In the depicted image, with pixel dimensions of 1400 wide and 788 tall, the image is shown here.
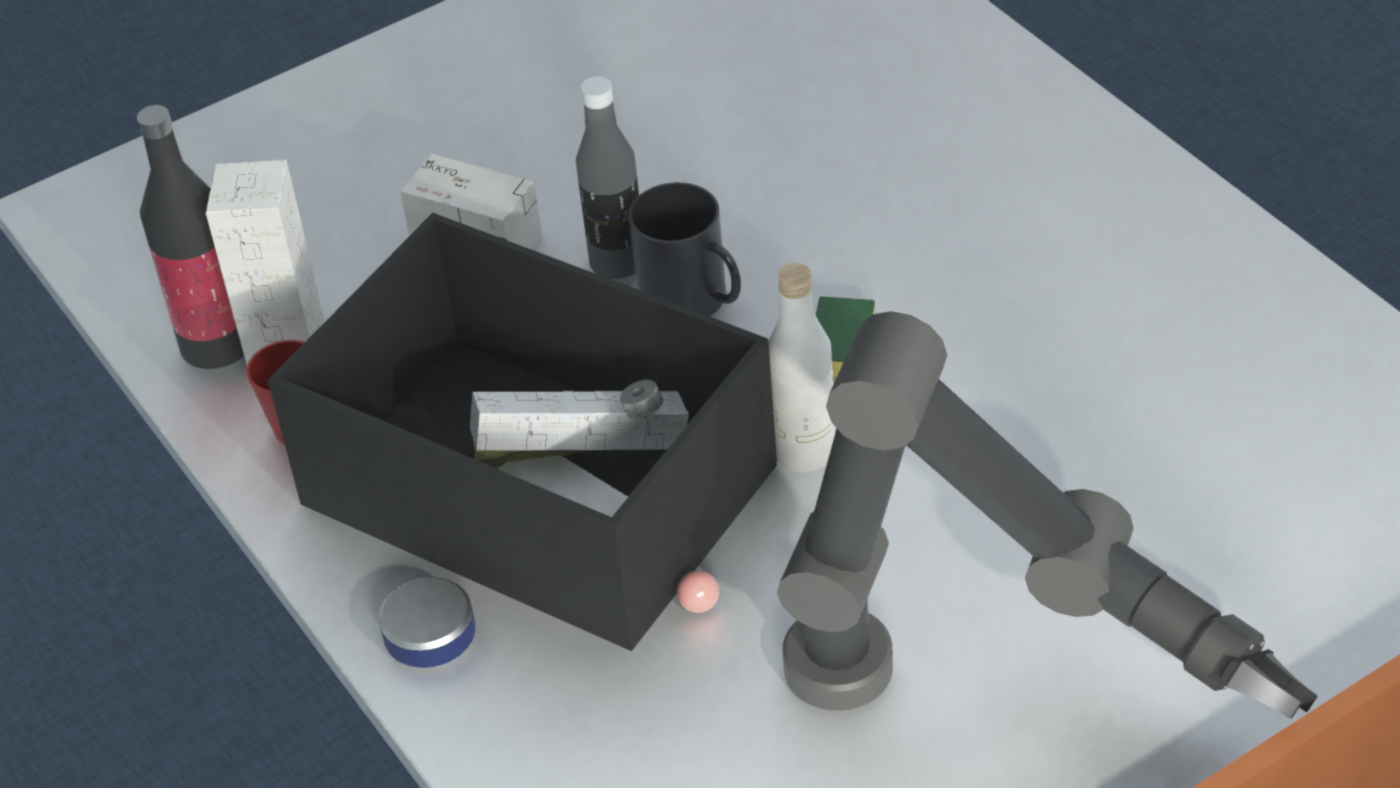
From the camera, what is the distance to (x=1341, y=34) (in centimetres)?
414.0

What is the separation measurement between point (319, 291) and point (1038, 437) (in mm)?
768

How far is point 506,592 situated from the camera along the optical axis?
2416 millimetres

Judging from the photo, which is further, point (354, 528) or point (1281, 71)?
point (1281, 71)

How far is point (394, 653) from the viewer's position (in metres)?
2.362

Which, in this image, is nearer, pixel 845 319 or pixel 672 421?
pixel 672 421

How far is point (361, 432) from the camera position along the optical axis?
7.772 ft

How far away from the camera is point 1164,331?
2.604 metres

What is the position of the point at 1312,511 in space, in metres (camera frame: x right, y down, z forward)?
(0.567, 0.109, 2.425)

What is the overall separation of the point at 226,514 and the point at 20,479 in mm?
1236

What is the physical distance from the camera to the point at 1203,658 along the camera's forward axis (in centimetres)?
213.9

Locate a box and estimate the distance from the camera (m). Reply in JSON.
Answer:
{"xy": [263, 253], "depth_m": 2.541}

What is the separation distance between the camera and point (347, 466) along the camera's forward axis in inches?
95.39

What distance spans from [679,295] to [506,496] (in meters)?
0.403

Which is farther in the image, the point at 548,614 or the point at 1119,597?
the point at 548,614

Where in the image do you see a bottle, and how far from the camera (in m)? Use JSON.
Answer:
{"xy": [606, 183], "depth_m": 2.621}

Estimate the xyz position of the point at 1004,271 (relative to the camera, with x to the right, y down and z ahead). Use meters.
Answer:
(0.312, -0.125, 2.681)

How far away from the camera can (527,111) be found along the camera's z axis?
114.82 inches

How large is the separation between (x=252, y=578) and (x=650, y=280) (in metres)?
1.085
